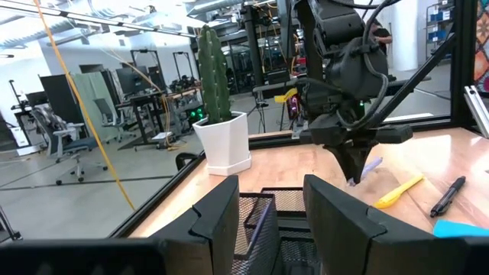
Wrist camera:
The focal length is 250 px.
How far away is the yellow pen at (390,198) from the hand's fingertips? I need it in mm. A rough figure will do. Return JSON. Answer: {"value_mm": 382}
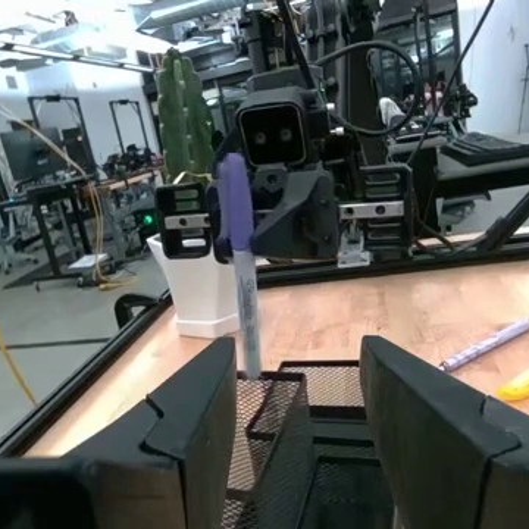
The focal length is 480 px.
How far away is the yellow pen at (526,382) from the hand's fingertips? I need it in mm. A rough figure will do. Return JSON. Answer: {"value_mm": 383}
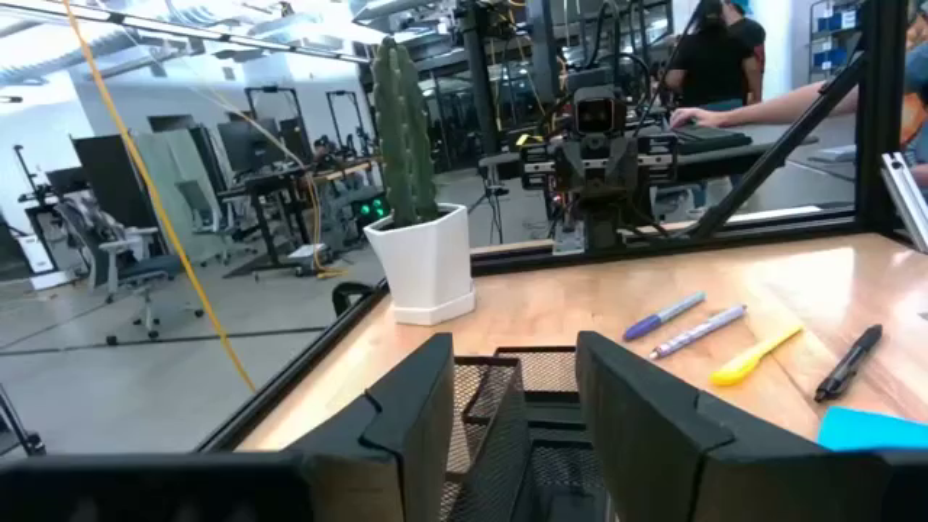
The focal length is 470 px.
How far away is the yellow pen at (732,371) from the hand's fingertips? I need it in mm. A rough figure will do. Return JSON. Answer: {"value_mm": 372}
